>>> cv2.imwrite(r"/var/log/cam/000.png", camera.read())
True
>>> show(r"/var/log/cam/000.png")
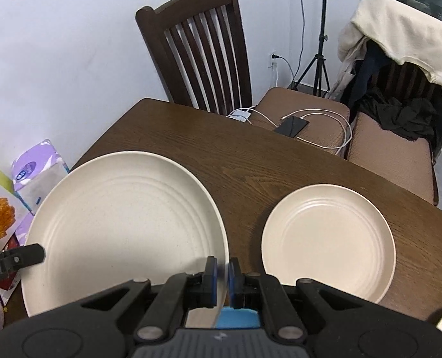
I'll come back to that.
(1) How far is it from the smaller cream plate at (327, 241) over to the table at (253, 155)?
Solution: 19.7 centimeters
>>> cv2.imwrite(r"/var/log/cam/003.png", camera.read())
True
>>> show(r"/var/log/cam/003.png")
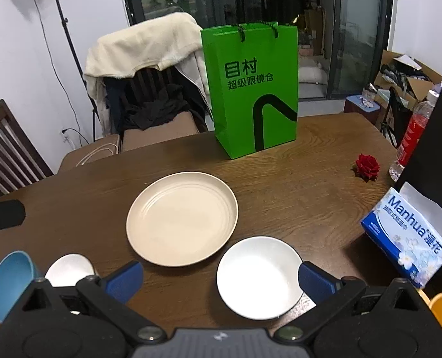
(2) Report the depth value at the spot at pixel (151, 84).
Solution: 115.4 centimeters
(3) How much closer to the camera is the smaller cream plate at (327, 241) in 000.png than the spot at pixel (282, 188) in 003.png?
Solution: 14.4 centimeters
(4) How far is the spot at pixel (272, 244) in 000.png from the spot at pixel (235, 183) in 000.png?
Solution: 12.6 centimeters
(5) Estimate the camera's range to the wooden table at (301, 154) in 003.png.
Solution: 51.3 centimeters
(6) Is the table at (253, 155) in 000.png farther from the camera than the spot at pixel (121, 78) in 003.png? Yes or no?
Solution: no
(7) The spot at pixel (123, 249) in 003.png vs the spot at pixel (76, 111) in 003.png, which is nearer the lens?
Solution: the spot at pixel (123, 249) in 003.png
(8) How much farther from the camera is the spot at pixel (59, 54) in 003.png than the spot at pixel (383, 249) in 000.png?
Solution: 86.9 centimeters
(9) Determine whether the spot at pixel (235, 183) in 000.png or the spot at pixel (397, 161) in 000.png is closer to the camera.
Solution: the spot at pixel (235, 183) in 000.png
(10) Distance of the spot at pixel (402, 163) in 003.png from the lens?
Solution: 39.3 centimeters
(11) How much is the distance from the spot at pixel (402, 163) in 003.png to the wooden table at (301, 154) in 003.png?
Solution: 23.3 centimeters
